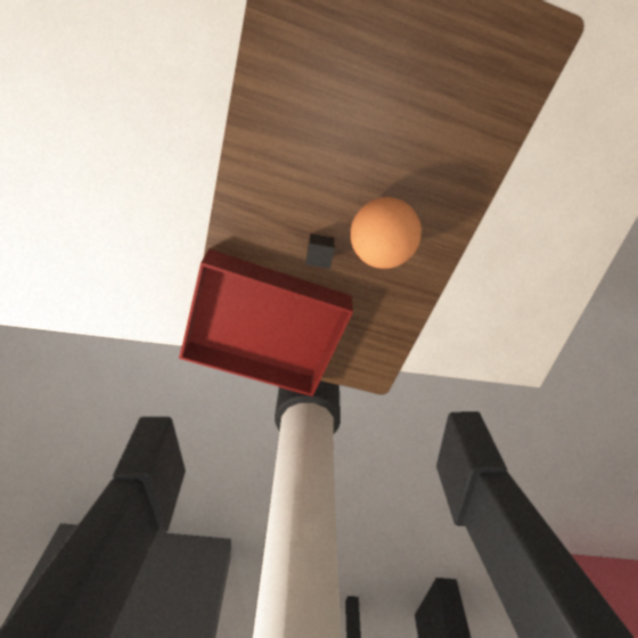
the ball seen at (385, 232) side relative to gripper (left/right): Right.
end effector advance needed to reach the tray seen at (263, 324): 13.0 inches.
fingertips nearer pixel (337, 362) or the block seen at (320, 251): The block seen at (320, 251).
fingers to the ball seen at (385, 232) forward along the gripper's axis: 10.3 inches.
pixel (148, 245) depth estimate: 17.4 inches.
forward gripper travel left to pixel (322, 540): 5.0 inches.
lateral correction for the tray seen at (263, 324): Left.
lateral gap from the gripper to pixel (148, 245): Left: 6.8 inches.
